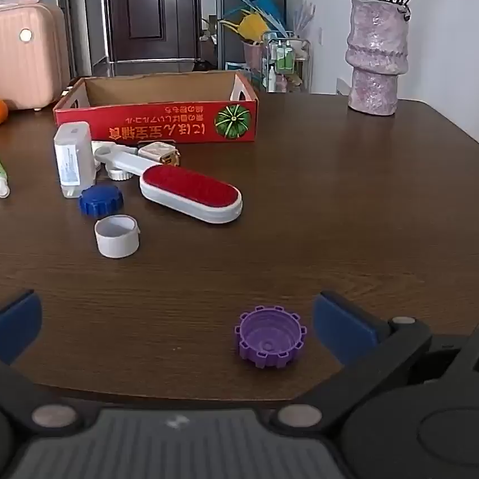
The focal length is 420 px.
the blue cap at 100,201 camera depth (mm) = 497
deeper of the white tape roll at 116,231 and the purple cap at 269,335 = white tape roll
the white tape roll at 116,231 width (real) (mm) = 44
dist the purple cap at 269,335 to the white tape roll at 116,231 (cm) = 20.8
